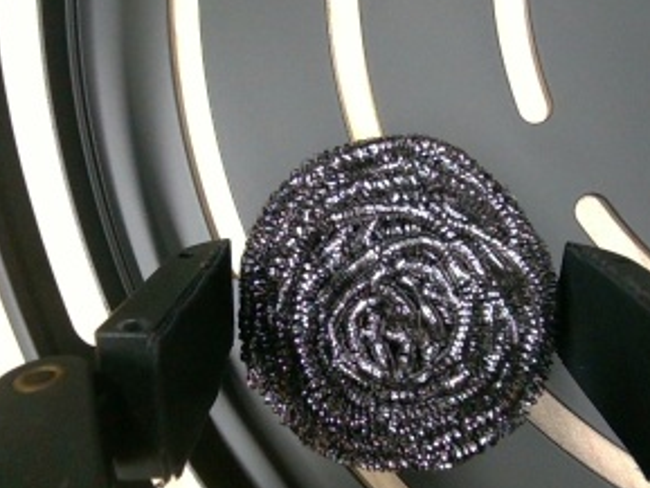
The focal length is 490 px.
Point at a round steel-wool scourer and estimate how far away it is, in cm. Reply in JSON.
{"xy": [396, 277], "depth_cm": 7.2}
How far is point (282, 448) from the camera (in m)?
0.124
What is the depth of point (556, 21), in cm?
11.8
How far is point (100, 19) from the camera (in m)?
0.125
